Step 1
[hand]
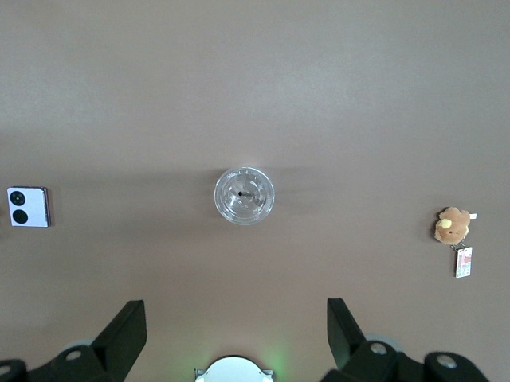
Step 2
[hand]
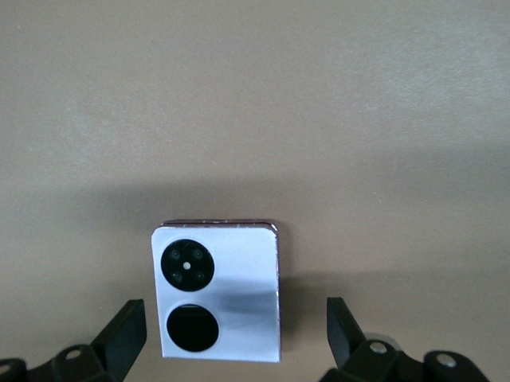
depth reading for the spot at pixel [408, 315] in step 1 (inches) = 28
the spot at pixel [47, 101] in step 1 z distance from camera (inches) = 24
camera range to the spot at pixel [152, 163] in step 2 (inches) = 7
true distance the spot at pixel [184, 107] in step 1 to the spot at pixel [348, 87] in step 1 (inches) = 13
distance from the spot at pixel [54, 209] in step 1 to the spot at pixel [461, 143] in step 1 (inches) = 34
